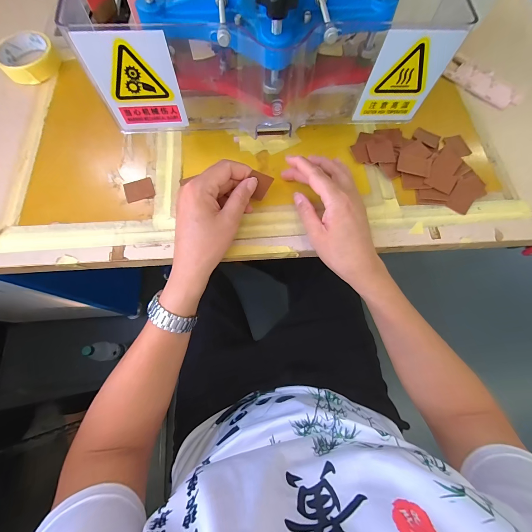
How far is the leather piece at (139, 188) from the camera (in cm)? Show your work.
Endpoints: (124, 195), (154, 187)
Actual size ≈ 4.3 cm
Size in pixels = √((154 - 124)² + (195 - 187)²) = 31 px
Focal length ≈ 250 px
Distance = focal length · actual size / size in pixels = 250 · 4.3 / 31 = 34.7 cm
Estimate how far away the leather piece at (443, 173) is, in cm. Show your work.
Endpoints: (451, 147), (431, 187)
Actual size ≈ 6.6 cm
Size in pixels = √((451 - 431)² + (187 - 147)²) = 45 px
Distance = focal length · actual size / size in pixels = 250 · 6.6 / 45 = 36.7 cm
